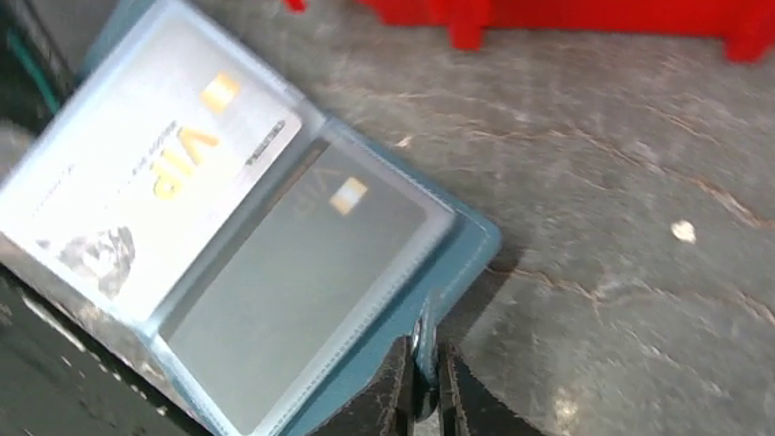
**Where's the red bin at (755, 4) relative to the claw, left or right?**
Right.

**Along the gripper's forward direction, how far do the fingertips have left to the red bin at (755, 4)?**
~7.4 centimetres.

